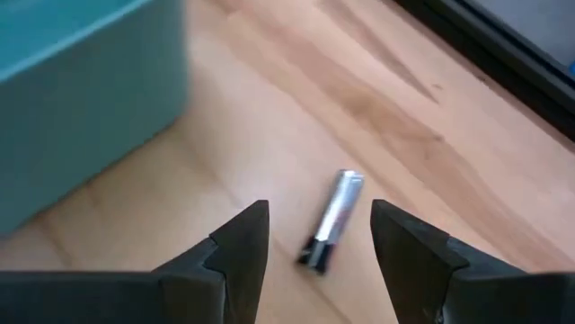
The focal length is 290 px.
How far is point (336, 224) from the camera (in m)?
0.138
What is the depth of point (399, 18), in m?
0.198
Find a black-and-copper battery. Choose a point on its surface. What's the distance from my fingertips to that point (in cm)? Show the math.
Where the fingertips would meet: at (320, 213), depth ≈ 10.9 cm
Black-and-copper battery: at (318, 248), depth ≈ 13.2 cm
Ahead = object depth − fingertip depth = 13.2 − 10.9 = 2.3 cm
Right of the fingertips ≈ 0.1 cm
Down from the fingertips ≈ 2.0 cm
Distance = √(ahead² + right² + down²) = √(2.3² + 0.1² + 2.0²) = 3.0 cm
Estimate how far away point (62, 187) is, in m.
0.120
